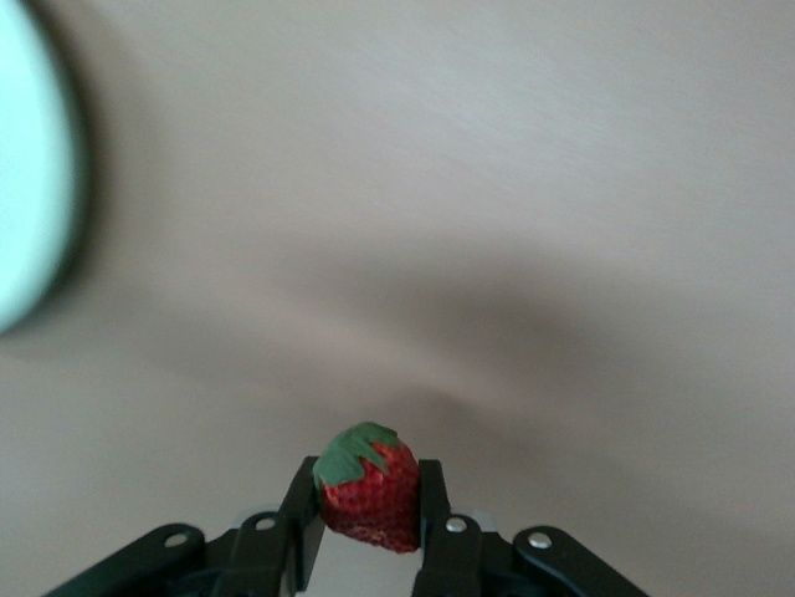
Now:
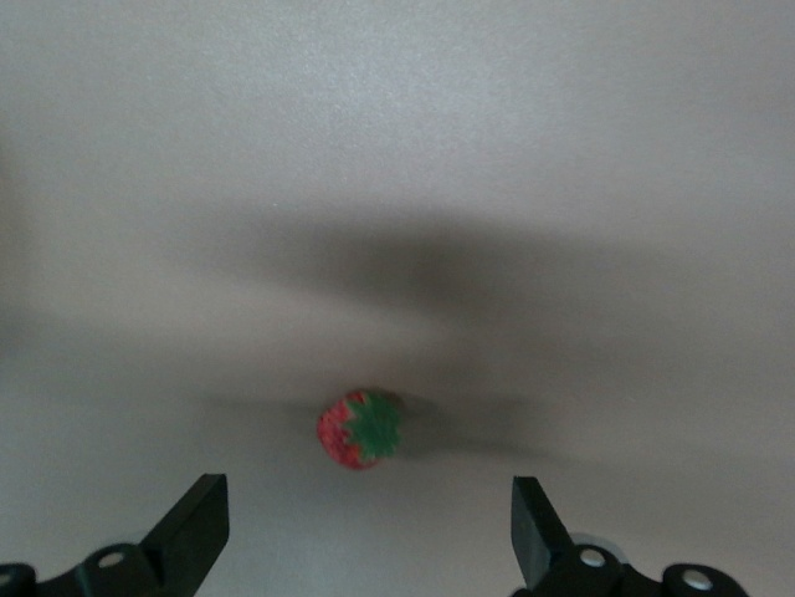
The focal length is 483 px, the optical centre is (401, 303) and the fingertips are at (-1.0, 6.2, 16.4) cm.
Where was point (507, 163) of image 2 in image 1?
[616, 192]
